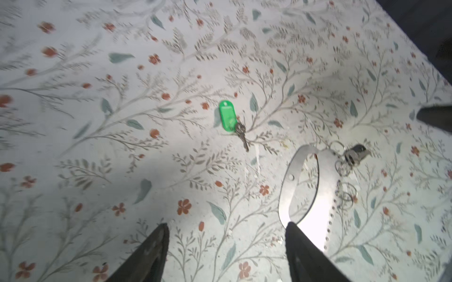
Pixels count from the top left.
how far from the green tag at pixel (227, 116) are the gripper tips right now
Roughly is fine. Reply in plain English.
Distance is 16 cm.
